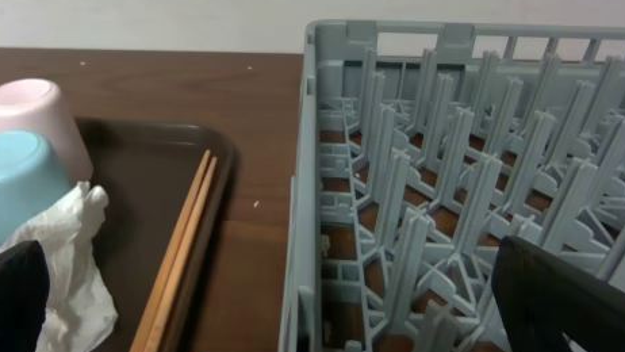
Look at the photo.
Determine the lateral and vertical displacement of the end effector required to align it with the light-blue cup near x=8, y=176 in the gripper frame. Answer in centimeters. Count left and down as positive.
[15.0, 6.3]
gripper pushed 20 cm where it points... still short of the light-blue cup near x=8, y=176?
no
